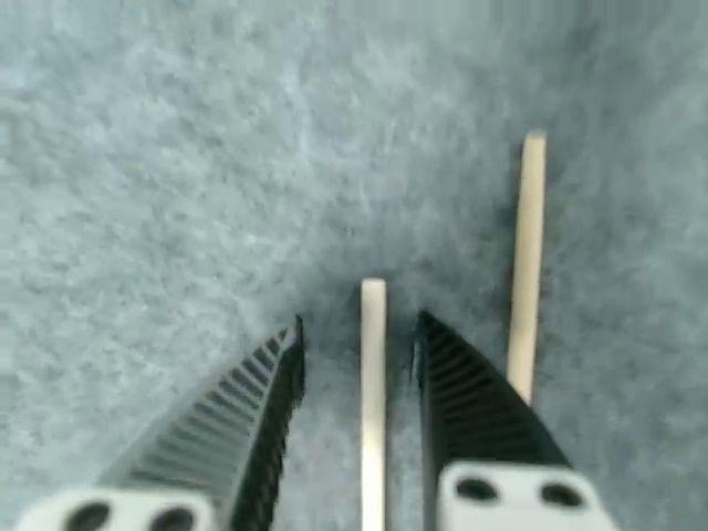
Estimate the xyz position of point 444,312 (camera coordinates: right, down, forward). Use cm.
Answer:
(2.3, 1.1, 12.2)

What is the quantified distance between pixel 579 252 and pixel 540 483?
65 millimetres

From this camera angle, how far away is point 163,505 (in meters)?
0.07

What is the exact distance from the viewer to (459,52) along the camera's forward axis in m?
0.11

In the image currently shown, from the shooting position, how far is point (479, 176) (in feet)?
0.38

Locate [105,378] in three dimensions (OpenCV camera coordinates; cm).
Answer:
(-6.1, 2.8, 12.4)

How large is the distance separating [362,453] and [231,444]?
0.05 meters

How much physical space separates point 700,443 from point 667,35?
10.2 centimetres

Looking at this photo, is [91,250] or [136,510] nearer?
[136,510]

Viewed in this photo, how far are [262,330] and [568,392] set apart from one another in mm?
78

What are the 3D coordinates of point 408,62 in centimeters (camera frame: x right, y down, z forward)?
(1.3, -4.6, 11.3)

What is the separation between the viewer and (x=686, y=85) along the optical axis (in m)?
0.11

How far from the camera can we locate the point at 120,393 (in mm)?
125

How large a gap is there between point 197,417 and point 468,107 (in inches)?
3.43

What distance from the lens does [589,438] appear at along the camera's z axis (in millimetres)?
129

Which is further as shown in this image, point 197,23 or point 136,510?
point 197,23

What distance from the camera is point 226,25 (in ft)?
0.36

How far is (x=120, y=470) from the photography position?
0.260 feet

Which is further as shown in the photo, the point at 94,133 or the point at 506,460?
the point at 94,133

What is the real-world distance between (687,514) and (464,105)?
124 mm

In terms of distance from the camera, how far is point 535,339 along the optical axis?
124 mm
